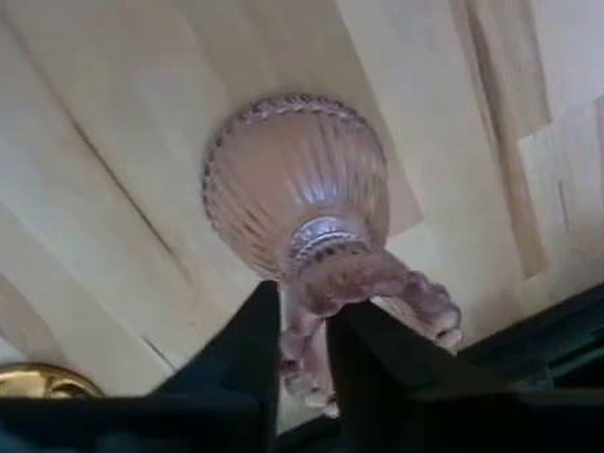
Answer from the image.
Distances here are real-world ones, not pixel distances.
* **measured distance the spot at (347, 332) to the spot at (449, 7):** 5 inches
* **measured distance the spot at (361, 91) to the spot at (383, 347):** 4 inches
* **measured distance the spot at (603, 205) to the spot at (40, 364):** 10 inches
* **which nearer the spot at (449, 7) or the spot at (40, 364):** the spot at (449, 7)
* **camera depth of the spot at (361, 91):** 6 inches
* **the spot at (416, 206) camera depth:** 7 inches
